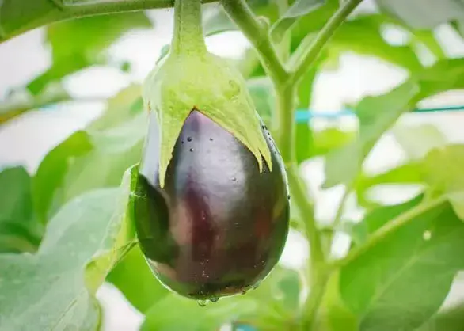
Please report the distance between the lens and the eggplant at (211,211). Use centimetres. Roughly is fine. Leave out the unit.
63
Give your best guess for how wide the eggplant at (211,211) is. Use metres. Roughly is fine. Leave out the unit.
0.09
